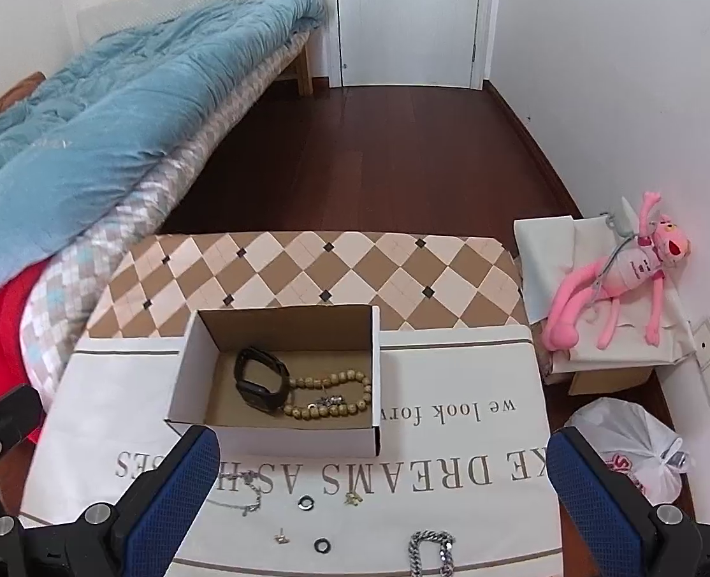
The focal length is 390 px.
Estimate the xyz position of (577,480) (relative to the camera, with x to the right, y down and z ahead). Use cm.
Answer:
(5.4, 4.6, 7.7)

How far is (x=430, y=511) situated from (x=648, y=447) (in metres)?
0.55

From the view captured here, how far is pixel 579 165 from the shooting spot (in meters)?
1.12

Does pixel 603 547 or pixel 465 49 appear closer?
pixel 603 547

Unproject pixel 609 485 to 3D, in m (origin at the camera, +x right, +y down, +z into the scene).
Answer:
(0.057, 0.043, 0.066)

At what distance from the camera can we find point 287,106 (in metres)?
2.02

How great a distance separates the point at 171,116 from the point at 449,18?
1881 mm

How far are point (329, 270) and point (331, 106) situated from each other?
69.94 inches

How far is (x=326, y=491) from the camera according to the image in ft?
1.01

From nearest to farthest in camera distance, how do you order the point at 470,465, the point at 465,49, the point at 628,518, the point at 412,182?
the point at 628,518 → the point at 470,465 → the point at 412,182 → the point at 465,49

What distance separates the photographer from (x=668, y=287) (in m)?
0.65

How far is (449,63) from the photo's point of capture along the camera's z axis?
6.716 feet

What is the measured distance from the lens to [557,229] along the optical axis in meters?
0.87

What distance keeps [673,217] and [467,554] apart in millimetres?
833

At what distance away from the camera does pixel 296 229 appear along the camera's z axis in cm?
126.2

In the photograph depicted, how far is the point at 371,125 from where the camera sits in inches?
70.01

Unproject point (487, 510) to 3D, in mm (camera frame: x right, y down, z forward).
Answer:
(113, 190, 286)

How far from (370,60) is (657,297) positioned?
6.730 feet

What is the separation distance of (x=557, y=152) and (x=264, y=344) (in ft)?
4.47

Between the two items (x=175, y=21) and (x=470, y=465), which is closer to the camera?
(x=470, y=465)

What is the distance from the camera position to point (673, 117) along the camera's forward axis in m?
0.60

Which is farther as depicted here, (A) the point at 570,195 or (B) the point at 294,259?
(A) the point at 570,195

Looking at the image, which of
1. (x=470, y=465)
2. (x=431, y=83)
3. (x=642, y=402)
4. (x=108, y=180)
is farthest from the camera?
(x=431, y=83)
